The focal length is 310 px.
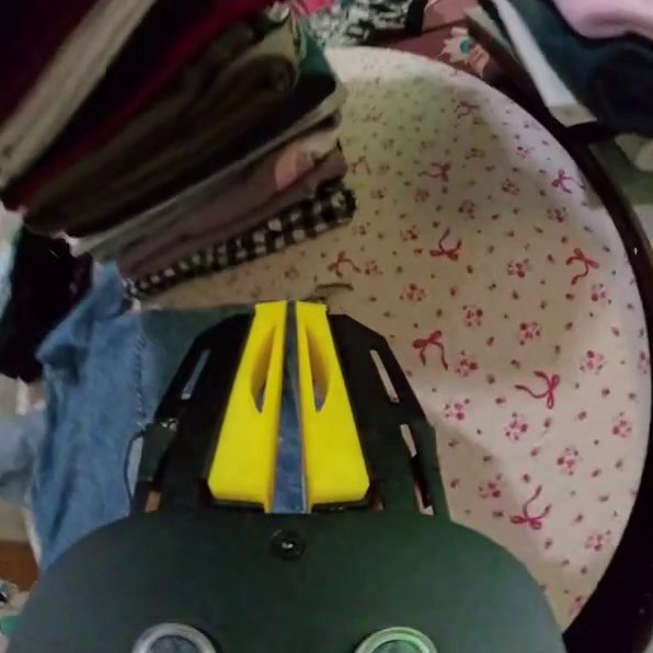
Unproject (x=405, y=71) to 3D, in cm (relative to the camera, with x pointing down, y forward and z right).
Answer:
(-37.0, 35.5, 13.2)

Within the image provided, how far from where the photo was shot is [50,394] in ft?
1.474

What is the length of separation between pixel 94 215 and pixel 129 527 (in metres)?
0.330

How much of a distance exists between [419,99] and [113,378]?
0.588 metres

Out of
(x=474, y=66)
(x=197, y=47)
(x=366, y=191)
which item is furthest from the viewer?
(x=474, y=66)

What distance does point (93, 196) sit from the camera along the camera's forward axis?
23.1 centimetres

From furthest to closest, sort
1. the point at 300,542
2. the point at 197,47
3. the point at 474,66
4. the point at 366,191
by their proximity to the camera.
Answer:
the point at 474,66 → the point at 366,191 → the point at 197,47 → the point at 300,542

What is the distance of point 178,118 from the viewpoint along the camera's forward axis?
0.196 meters

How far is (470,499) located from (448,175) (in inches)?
11.77

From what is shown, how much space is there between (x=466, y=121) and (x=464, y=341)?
260 millimetres

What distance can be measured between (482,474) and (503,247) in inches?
7.48

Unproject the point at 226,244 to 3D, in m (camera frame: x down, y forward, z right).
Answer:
(-0.098, 0.345, -0.119)

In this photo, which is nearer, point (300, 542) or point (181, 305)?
point (300, 542)

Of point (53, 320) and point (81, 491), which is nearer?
point (81, 491)

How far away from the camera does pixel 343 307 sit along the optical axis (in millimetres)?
298

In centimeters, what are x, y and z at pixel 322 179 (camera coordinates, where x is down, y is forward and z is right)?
(-14.8, 29.0, -0.1)

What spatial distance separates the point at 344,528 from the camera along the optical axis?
0.164 feet

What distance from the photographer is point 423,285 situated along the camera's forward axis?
0.271 m

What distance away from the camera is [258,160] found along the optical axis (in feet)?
0.910

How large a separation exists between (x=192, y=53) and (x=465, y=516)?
40.8 cm

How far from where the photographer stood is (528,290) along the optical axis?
0.231 m

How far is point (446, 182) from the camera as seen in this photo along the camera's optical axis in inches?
11.33

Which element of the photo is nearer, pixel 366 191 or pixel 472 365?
pixel 472 365
